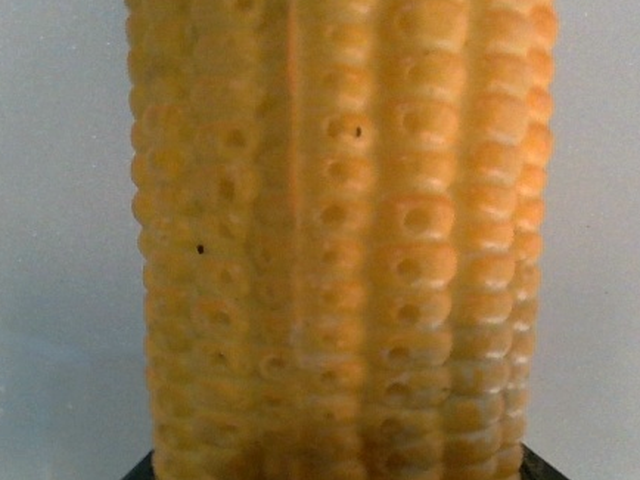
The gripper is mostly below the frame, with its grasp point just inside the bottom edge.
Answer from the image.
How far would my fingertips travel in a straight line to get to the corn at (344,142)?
~5.9 cm
